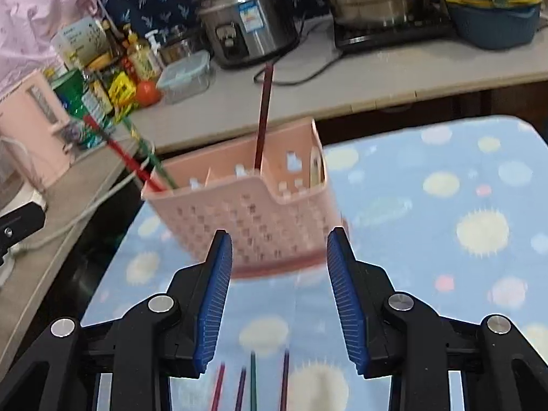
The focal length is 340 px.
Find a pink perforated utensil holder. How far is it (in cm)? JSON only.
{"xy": [278, 219], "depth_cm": 32.2}
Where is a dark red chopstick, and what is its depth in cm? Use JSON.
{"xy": [283, 390], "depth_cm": 25.2}
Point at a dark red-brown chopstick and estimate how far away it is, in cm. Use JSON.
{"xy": [239, 399], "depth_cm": 25.4}
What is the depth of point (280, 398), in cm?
24.6
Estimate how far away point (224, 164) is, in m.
0.36
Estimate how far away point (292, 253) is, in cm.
35.1
